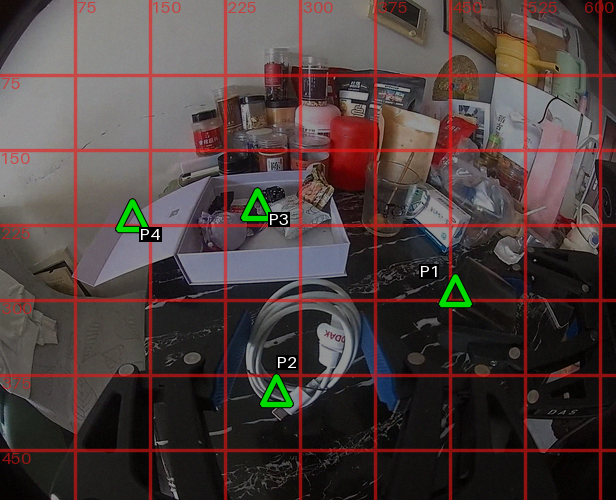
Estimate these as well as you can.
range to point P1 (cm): 11.8
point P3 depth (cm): 46.3
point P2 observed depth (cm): 11.1
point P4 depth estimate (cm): 44.9
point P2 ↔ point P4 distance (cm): 54.1
